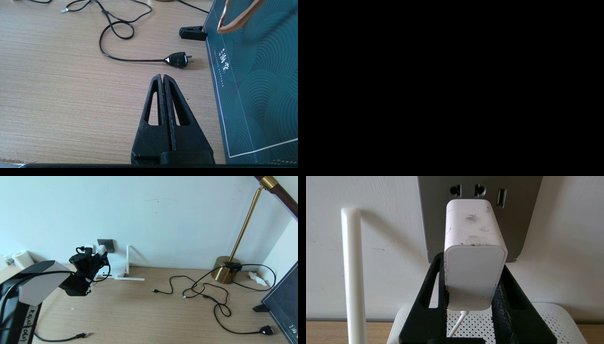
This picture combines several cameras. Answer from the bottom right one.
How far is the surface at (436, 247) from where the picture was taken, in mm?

153 mm

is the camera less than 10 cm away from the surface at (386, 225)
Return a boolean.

false

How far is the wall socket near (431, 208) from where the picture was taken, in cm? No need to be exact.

13 cm

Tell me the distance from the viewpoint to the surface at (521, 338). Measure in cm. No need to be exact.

6 cm

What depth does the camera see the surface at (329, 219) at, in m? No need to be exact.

0.15 m

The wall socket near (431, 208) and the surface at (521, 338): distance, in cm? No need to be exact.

11 cm

